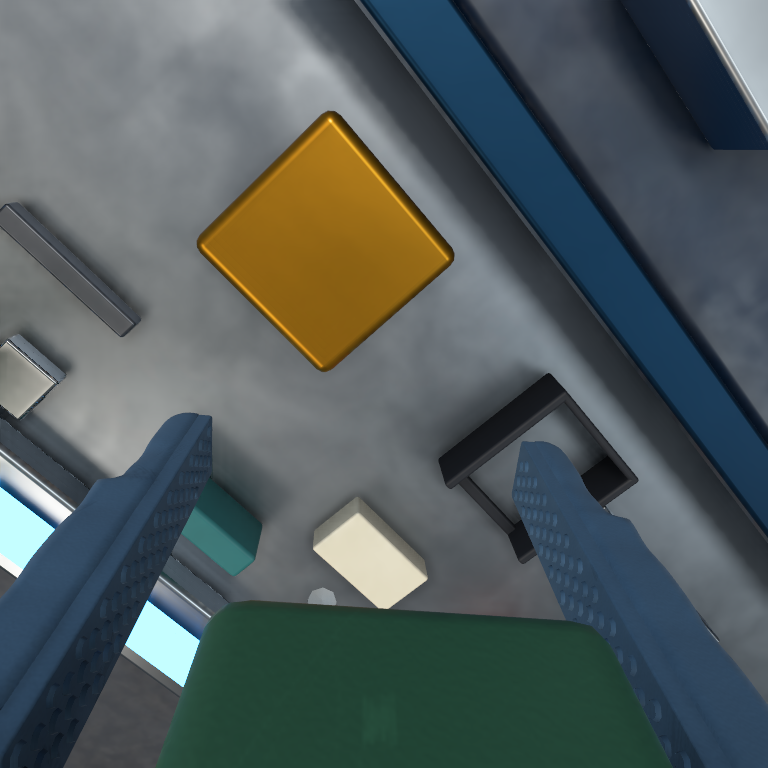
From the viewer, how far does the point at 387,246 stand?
0.963 feet

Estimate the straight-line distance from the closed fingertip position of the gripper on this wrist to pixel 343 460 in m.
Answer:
0.239

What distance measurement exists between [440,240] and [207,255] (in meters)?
0.109

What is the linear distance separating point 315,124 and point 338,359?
10.8 centimetres

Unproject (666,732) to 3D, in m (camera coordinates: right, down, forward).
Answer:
(0.038, 0.047, 0.085)

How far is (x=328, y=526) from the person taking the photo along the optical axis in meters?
0.408

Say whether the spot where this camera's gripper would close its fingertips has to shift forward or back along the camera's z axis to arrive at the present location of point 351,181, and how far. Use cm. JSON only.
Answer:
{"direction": "forward", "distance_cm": 11.5}

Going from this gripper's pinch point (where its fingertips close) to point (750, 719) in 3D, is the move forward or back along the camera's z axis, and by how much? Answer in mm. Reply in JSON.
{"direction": "back", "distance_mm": 85}

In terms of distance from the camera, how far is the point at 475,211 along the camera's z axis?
0.354 meters

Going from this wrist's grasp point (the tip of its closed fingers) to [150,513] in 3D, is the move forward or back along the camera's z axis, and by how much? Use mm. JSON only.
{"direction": "back", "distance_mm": 51}

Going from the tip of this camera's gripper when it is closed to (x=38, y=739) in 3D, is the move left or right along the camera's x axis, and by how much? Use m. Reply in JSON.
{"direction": "left", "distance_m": 0.037}

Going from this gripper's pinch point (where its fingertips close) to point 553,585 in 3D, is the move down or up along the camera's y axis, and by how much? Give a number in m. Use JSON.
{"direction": "down", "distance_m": 0.023}

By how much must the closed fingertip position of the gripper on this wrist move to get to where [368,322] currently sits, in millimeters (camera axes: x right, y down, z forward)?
(-3, -49, 138)

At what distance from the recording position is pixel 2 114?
0.323m

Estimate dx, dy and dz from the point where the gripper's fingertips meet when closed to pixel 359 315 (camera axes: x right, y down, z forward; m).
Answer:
(-0.007, -0.052, 0.137)

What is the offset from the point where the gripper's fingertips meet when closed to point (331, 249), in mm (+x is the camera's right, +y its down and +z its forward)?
(-20, -82, 125)

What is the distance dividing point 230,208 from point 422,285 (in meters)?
0.095

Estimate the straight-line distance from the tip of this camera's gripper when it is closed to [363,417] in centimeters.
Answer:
22.7

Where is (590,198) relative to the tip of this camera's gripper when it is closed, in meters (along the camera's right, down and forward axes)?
(0.101, -0.106, 0.126)

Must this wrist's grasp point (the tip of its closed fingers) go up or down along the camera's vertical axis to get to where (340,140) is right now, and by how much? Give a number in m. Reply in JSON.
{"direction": "up", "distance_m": 0.126}
